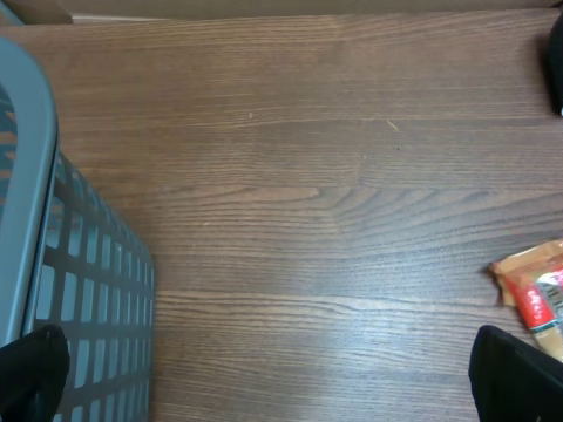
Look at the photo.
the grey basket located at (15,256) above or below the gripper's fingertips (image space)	Above.
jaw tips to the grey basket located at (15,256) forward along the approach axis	6 centimeters.
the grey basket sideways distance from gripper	Left by 10 centimeters.
